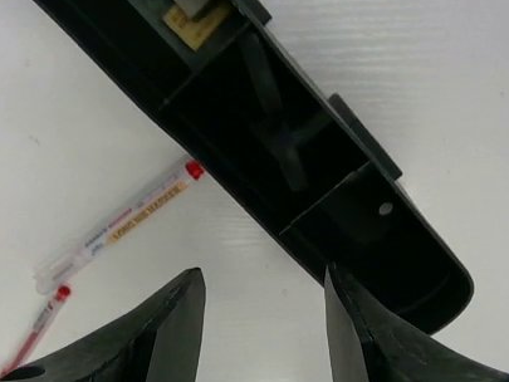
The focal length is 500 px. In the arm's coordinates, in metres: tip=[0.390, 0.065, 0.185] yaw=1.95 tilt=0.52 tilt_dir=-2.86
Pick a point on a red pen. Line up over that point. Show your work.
Red pen: pixel (50, 308)
Where the gripper would land: (261, 209)
Gap right in the image ≈ -0.142 m
Gap up in the image ≈ -0.103 m
Image right, in the arm's axes = (cos(yaw), sin(yaw)) = (cos(1.95), sin(1.95)) = (-0.370, 0.929)
Image up, in the arm's axes = (-sin(yaw), cos(yaw)) = (-0.929, -0.370)
Move = gap right × image right + gap up × image up = -0.142 × (-0.370, 0.929) + (-0.103) × (-0.929, -0.370) = (0.148, -0.094) m
Goal = tip + move = (0.390, 0.065) + (0.148, -0.094) = (0.538, -0.029) m
Length of the move = √(0.148² + (-0.094)²) = 0.175 m
Lined up before moving (within 0.02 m)? 0.175 ≥ 0.02, so no
